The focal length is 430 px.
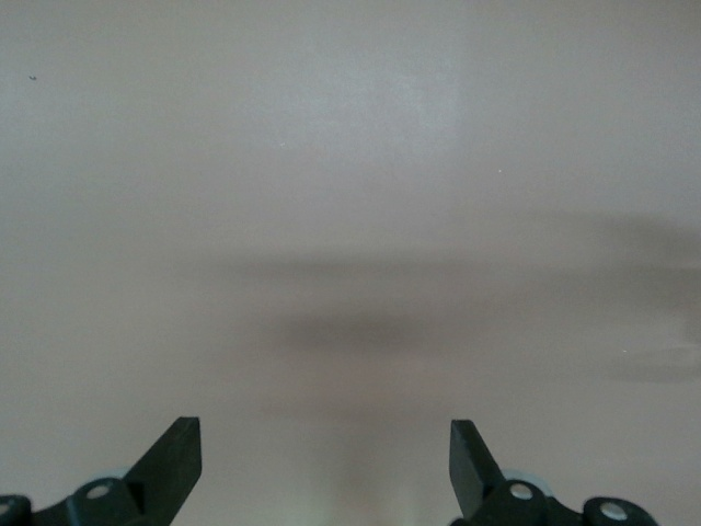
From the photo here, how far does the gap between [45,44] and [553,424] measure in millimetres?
833

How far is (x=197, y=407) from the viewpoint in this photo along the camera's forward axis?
2.013 ft

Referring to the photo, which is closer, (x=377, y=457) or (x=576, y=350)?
(x=576, y=350)

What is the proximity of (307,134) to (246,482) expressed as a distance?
51.6cm

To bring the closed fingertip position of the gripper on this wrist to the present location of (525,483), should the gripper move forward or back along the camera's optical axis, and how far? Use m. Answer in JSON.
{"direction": "back", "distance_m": 0.057}

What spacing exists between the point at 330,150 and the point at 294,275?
0.553 ft

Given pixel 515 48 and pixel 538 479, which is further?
pixel 538 479

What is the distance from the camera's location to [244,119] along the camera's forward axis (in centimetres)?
52.3

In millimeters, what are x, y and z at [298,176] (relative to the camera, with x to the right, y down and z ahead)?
(-70, -115, 538)

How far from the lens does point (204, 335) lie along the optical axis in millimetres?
589

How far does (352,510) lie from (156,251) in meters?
0.481

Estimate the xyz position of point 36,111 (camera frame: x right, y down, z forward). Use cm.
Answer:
(-39.5, -19.5, 52.5)

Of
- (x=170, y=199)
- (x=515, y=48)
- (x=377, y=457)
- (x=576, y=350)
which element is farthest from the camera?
(x=377, y=457)

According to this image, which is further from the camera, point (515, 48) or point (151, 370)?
point (151, 370)

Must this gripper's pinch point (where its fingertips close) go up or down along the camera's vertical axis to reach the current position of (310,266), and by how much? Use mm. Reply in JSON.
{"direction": "up", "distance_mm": 63}

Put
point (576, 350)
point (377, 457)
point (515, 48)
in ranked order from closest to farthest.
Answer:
point (515, 48) < point (576, 350) < point (377, 457)

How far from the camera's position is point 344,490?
64.1 cm

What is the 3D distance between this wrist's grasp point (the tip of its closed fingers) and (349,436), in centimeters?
49.3

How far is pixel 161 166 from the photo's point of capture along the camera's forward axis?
1.763 ft

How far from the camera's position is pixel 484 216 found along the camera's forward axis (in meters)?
0.546

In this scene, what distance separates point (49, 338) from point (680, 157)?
87.2 centimetres

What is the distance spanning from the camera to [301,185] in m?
0.541

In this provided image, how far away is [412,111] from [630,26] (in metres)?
0.269

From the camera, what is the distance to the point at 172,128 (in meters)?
0.527

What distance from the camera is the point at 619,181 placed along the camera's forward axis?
533 millimetres

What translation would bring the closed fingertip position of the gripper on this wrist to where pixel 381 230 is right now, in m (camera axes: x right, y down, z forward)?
(0.046, -0.110, 0.388)

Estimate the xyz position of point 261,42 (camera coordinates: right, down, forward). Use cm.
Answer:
(-11.1, -26.9, 50.3)
